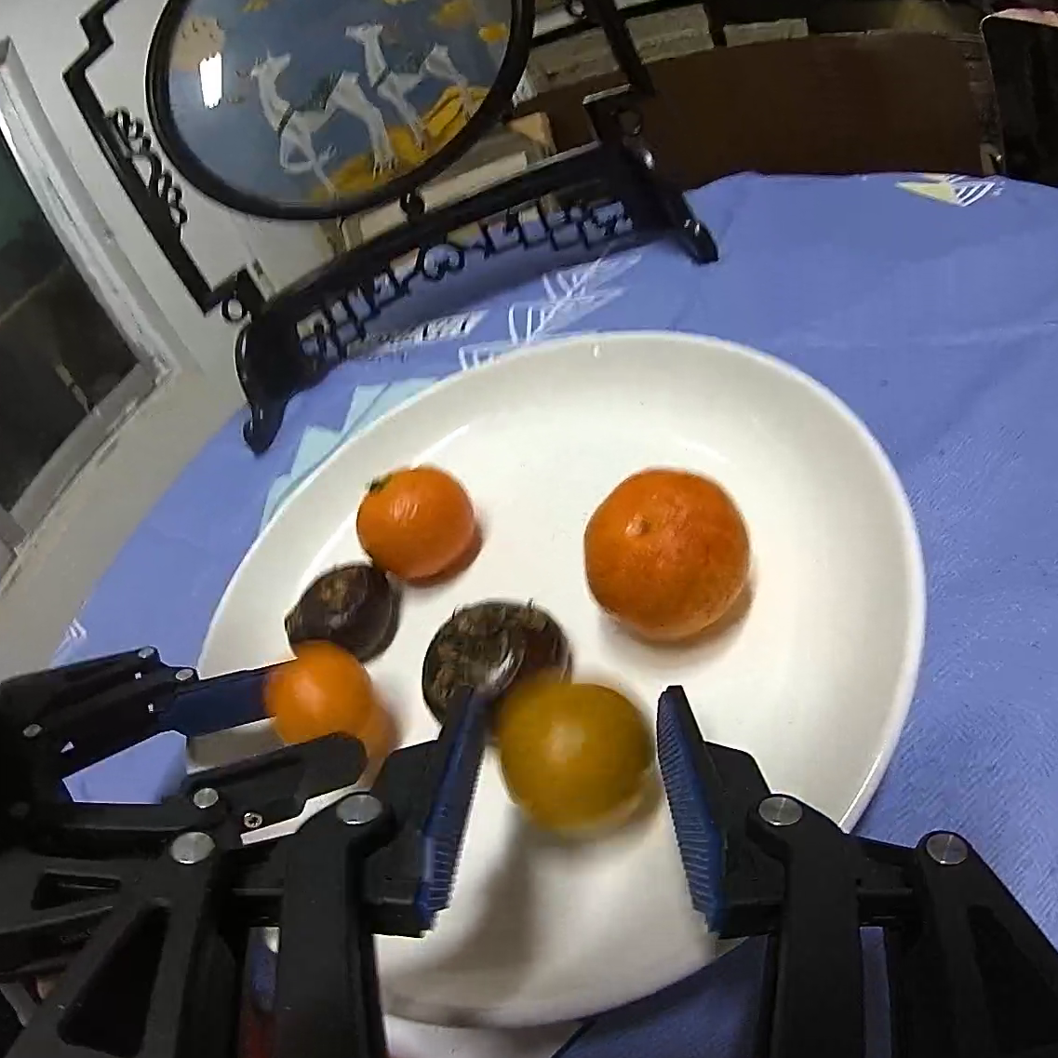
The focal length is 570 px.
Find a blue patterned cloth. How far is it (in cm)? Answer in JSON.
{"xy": [1034, 429], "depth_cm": 16.6}
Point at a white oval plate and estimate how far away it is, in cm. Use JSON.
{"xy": [548, 930], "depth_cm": 11.9}
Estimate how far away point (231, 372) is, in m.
1.18
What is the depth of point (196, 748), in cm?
16.8
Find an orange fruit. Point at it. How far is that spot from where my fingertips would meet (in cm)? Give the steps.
Where the fingertips would meet: at (576, 715), depth ≈ 12.9 cm
Orange fruit: at (667, 542), depth ≈ 14.1 cm
Forward = object depth - fingertip depth = 14.1 - 12.9 = 1.2 cm
Right of the fingertips ≈ 2.3 cm
Down from the fingertips ≈ -4.0 cm
Total distance = √(forward² + right² + down²) = √(1.2² + 2.3² + (-4.0)²) = 4.8 cm
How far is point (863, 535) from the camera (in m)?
0.14
